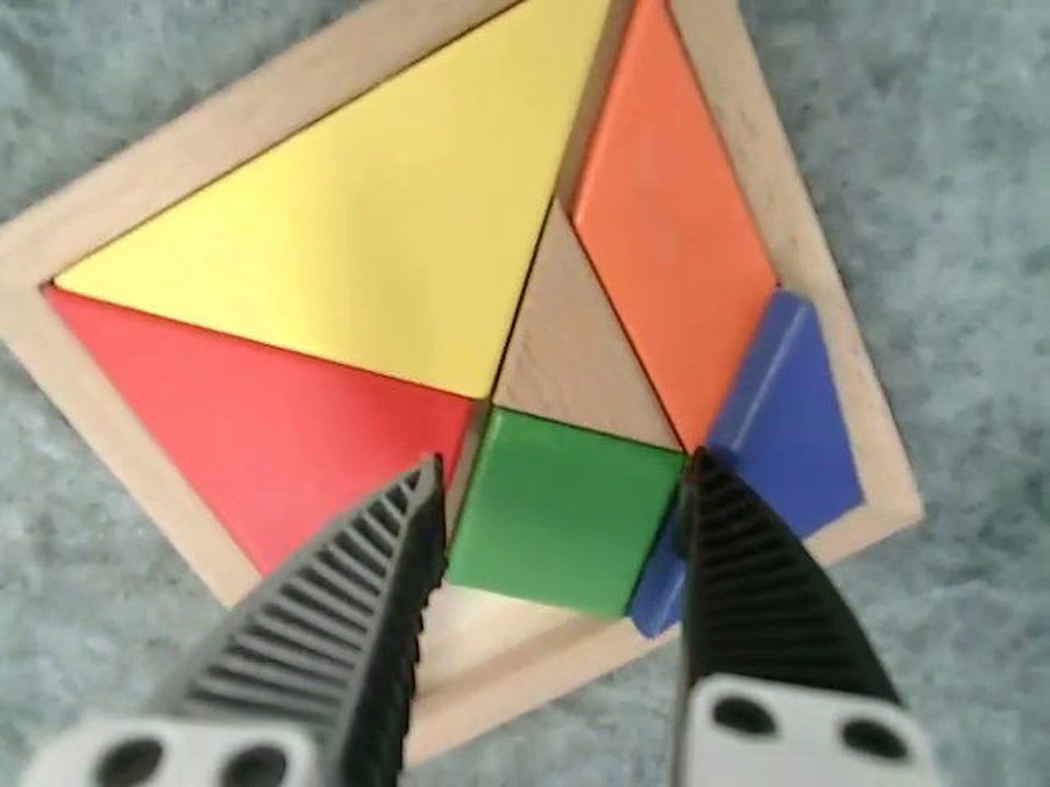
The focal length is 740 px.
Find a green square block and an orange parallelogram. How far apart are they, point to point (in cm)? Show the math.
Green square block: at (565, 530), depth ≈ 12.4 cm
Orange parallelogram: at (666, 230), depth ≈ 10.9 cm
Gap across the image ≈ 4.9 cm
Depth gap = 12.4 - 10.9 = 1.5 cm
Distance = sqrt(gap across the image^2 + depth gap^2) = sqrt(4.9^2 + 1.5^2) = 5.1 cm
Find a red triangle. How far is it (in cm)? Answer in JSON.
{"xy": [246, 418], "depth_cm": 11.8}
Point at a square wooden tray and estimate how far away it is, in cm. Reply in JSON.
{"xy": [760, 150], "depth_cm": 10.5}
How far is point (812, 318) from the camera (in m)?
0.112
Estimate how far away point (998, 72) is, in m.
0.106
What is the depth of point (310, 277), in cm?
11.0
